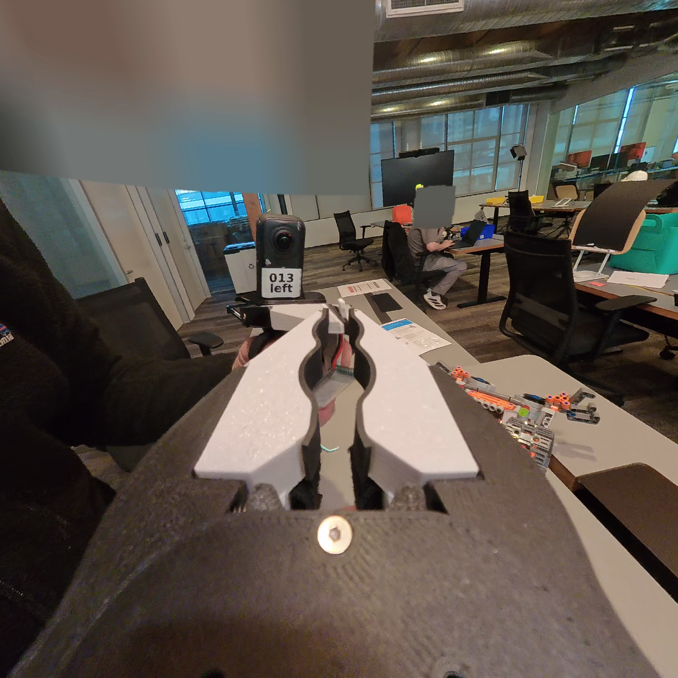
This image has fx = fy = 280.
[INFO] the black mat seen at column 631, row 495 camera distance: 13.2 inches
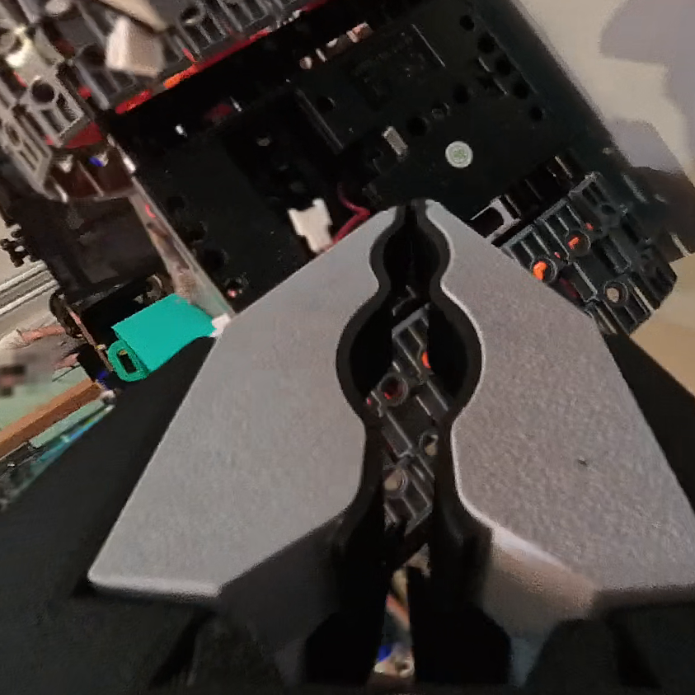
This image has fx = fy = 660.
[INFO] pixel column 541, row 426 camera distance: 3.2 inches
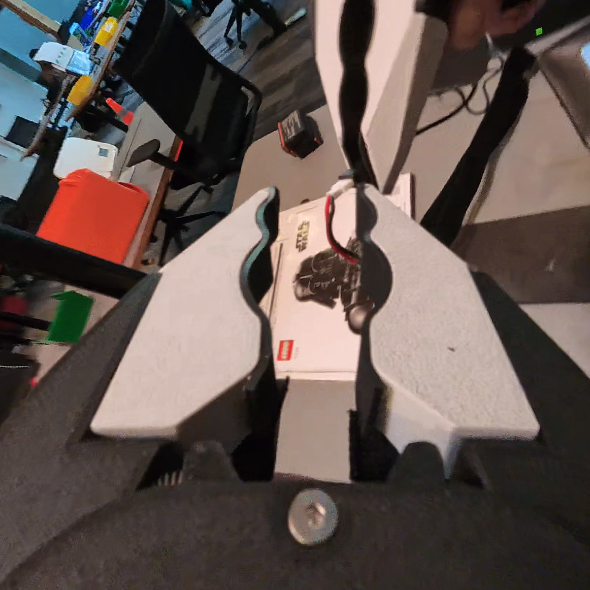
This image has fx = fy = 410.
[INFO] pixel column 31, row 202 camera distance: 92.9 inches
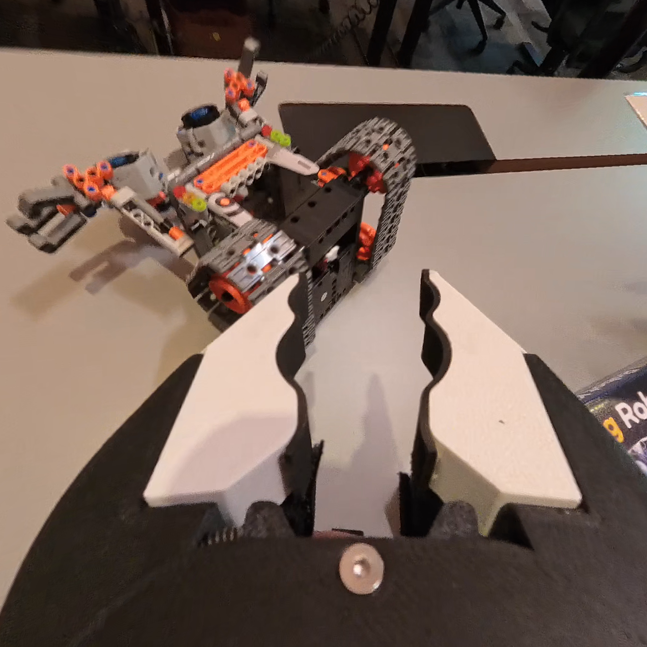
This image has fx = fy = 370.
[INFO] pixel column 521, row 254 camera distance: 15.0 inches
